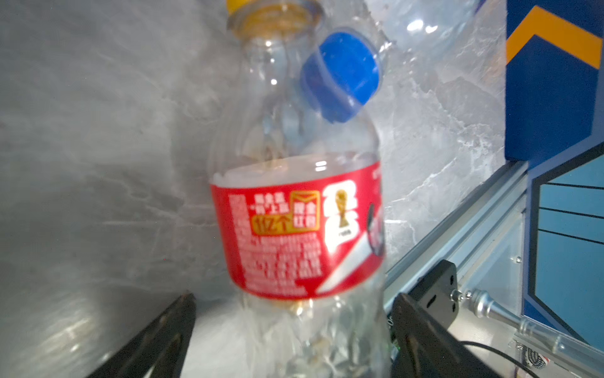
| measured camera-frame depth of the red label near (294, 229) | 0.06 m |
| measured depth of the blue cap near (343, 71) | 0.08 m |
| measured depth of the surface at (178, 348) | 0.08 m |
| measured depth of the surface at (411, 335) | 0.08 m |
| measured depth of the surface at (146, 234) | 0.09 m |
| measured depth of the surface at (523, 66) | 0.26 m |
